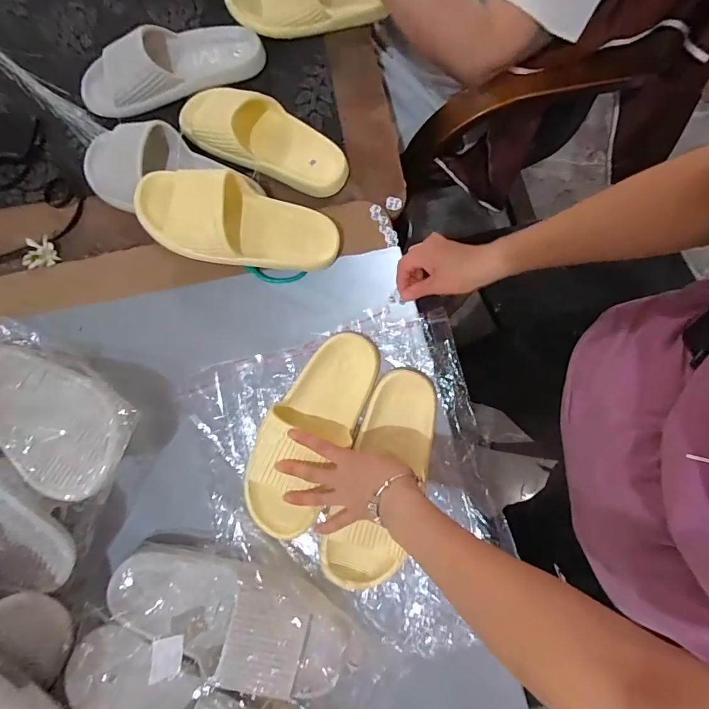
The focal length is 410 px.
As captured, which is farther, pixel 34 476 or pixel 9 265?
pixel 9 265

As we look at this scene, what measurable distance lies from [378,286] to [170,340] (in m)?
0.285

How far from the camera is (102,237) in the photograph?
0.571 metres

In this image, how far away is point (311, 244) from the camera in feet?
1.731

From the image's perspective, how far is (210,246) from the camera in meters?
0.500

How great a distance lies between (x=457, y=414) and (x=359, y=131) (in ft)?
1.457

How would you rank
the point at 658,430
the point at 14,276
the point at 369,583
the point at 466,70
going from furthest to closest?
the point at 466,70, the point at 14,276, the point at 369,583, the point at 658,430

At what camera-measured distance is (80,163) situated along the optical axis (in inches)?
23.46

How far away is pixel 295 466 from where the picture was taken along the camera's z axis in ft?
1.507

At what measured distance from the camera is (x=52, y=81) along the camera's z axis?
2.077ft

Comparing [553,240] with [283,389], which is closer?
[553,240]

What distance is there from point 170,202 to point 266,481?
353mm

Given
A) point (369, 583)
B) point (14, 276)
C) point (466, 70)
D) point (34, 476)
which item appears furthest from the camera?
point (466, 70)

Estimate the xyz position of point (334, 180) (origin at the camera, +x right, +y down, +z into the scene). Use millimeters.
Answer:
(-28, -240, 567)

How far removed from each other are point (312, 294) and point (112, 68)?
0.449 m

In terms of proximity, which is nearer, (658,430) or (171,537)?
(658,430)

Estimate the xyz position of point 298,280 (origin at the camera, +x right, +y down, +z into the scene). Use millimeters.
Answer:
(-76, -101, 555)

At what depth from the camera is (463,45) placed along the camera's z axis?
59.8 cm

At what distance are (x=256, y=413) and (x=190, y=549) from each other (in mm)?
172

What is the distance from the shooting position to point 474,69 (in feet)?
2.063

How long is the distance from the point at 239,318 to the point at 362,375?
0.614 ft

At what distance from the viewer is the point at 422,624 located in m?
0.470

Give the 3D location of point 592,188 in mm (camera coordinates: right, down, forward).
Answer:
(834, -583, 1441)
